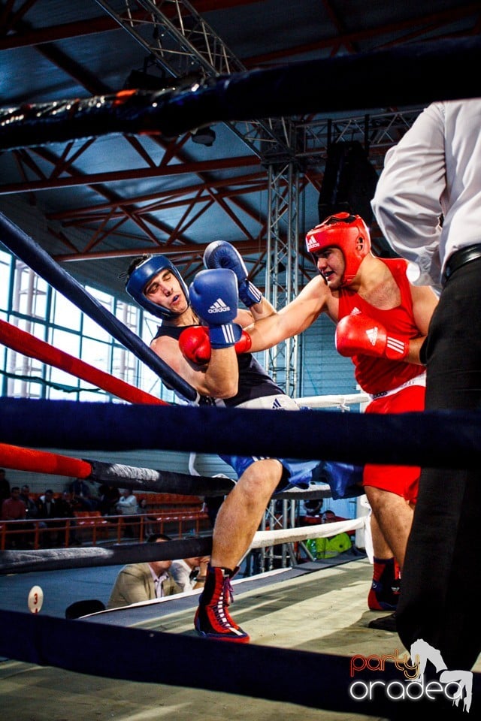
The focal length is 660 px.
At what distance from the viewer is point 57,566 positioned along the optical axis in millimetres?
1652

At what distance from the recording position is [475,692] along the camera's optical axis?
25.4 inches

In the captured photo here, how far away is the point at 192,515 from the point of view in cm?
1123

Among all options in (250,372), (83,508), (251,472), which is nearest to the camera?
(251,472)

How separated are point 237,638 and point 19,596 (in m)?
4.55

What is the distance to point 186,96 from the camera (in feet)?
2.77

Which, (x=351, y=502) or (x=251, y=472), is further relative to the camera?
(x=351, y=502)

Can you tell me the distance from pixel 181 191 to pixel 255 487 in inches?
371

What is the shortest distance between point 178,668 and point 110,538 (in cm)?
1055

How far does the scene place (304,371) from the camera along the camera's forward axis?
1612 centimetres

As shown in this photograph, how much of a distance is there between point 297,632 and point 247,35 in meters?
6.99

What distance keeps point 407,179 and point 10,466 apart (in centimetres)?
102

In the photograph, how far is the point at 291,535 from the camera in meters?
3.26

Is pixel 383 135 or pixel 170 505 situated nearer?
pixel 383 135

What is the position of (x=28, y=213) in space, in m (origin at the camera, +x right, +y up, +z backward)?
(-3.79, 2.62, -11.84)

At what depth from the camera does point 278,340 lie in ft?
8.64

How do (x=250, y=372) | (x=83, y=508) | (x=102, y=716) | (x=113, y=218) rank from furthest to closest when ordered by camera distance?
1. (x=113, y=218)
2. (x=83, y=508)
3. (x=250, y=372)
4. (x=102, y=716)

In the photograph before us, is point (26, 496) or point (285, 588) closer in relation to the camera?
point (285, 588)

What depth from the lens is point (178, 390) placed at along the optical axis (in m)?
2.46

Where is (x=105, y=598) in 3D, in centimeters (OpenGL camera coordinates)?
(-120, -211, -588)

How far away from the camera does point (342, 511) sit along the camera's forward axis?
15555 millimetres

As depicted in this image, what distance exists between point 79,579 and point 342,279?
19.6 ft

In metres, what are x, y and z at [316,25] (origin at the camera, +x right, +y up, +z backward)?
(0.83, 3.68, -7.28)
